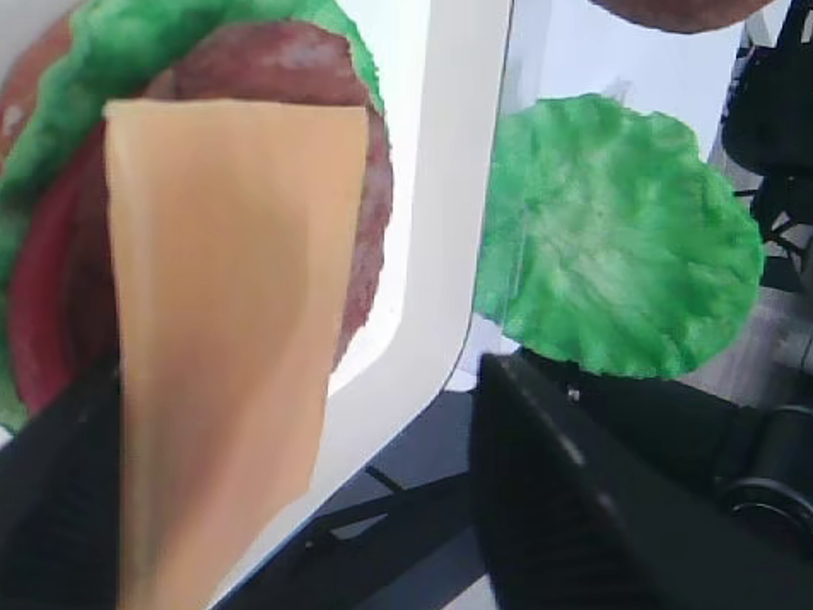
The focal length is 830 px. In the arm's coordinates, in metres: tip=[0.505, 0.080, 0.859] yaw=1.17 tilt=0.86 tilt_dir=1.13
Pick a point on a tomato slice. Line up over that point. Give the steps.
Tomato slice: pixel (41, 351)
Spot straight below the gripper: (1, 228)
Gap right in the picture ≈ -0.016 m (measured parallel to the ground, though from here the point appears right of the landing spot)
Gap up in the picture ≈ -0.006 m
Picture right, in the arm's axes = (cos(yaw), sin(yaw)) = (cos(1.17), sin(1.17)) = (0.390, 0.921)
Picture up, in the arm's axes = (-sin(yaw), cos(yaw)) = (-0.921, 0.390)
Move = gap right × picture right + gap up × picture up = -0.016 × (0.390, 0.921) + (-0.006) × (-0.921, 0.390) = (-0.001, -0.017) m
Target = tip + move = (0.505, 0.080) + (-0.001, -0.017) = (0.504, 0.063) m
Length of the move = √((-0.001)² + (-0.017)²) = 0.017 m
Lined up already (within 0.02 m)? 0.017 < 0.02, so yes
